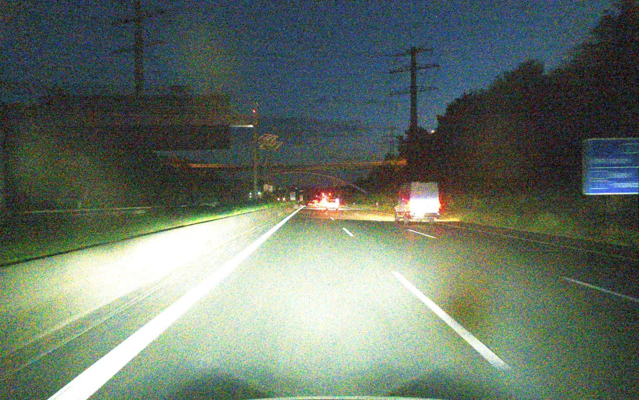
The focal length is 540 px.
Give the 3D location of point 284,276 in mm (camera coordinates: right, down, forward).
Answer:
(-795, 1503, 10638)

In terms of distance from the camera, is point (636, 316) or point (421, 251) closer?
point (636, 316)

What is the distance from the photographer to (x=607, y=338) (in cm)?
612

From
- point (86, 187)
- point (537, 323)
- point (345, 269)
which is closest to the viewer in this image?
point (537, 323)

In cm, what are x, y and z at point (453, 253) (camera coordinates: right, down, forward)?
(369, 156, 1546)

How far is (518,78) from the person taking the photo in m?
60.2

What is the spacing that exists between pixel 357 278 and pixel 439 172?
64.2 meters

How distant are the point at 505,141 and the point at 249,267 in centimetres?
4601

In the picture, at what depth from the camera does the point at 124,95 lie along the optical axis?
141 ft

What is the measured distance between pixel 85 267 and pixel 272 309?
8.50 ft

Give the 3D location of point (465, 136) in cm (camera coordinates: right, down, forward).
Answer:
(1942, -793, 7394)

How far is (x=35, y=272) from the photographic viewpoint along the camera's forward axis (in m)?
6.02

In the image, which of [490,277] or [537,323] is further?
[490,277]

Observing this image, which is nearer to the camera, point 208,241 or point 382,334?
point 382,334

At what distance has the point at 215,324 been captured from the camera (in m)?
6.58

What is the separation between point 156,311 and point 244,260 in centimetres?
590

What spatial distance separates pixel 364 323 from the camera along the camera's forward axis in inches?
261

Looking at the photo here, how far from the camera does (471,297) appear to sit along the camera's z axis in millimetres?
8540

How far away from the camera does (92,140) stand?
43.0 m

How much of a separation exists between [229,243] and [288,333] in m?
12.2

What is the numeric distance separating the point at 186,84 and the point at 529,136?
3086 cm

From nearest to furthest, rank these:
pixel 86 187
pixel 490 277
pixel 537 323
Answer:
1. pixel 537 323
2. pixel 490 277
3. pixel 86 187

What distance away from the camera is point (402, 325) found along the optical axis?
21.4 ft
